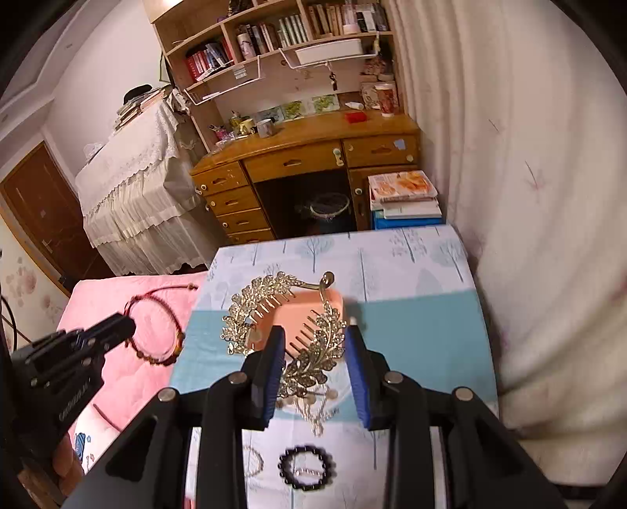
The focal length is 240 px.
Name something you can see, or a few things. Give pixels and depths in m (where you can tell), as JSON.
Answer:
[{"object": "black bead bracelet", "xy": [305, 468]}, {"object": "leaf-shaped rhinestone hair comb", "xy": [250, 301], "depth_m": 0.149}, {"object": "pink tray", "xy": [295, 314]}, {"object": "red bracelet", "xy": [156, 328]}]

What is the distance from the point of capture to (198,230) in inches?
53.81

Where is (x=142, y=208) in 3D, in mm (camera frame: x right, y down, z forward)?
(-1115, -397, 1229)

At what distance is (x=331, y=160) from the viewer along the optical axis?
1.01 meters

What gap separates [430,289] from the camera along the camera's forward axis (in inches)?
17.37

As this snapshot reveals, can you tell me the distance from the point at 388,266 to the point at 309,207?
1036 millimetres

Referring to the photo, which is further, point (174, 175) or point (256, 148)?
point (174, 175)

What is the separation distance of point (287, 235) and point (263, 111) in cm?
86.7

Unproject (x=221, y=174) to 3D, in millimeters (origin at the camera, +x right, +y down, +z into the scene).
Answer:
(-489, -506, 1125)

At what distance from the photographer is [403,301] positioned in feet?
1.45

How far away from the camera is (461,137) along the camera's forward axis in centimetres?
51.7

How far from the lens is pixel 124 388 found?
59.0cm

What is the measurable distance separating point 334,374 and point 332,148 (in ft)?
3.04

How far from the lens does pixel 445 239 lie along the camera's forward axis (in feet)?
1.67

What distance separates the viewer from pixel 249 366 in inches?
3.41

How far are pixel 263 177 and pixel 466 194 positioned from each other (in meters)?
0.93

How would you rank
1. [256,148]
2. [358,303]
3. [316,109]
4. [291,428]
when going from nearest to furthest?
[291,428], [358,303], [256,148], [316,109]

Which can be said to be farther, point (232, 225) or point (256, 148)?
point (232, 225)
